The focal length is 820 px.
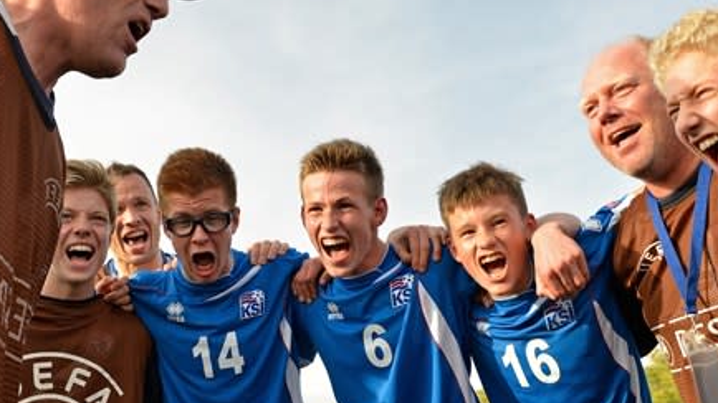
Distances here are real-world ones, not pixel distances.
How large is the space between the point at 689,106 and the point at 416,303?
7.64 ft

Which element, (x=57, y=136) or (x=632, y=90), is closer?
(x=57, y=136)

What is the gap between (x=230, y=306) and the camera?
549 centimetres

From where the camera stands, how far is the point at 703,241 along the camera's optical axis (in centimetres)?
410

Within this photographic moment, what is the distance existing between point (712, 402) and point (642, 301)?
1.30 meters

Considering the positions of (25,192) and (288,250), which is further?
(288,250)

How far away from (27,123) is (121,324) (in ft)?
11.4

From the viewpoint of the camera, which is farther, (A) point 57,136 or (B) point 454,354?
(B) point 454,354

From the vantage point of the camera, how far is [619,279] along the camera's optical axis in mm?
4983

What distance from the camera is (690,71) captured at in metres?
3.47

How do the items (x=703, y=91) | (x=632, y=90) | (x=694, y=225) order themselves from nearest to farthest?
(x=703, y=91), (x=694, y=225), (x=632, y=90)

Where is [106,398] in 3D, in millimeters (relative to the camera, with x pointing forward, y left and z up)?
(5005, 1564, -1225)

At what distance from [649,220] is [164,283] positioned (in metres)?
3.24

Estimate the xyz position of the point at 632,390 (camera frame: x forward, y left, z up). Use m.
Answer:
(4.95, -1.63, -1.13)

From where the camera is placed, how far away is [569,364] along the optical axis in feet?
16.0

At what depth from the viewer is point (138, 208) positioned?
7.10 metres

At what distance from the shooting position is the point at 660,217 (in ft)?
15.1

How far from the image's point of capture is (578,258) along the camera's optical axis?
15.6 ft

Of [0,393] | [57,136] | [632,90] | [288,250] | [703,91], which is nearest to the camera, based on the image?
[0,393]

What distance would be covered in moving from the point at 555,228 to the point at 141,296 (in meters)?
2.81

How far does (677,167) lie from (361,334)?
2157mm

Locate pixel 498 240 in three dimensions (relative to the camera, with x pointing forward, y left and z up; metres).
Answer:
(5.23, -0.88, -0.25)

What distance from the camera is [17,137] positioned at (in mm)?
2070
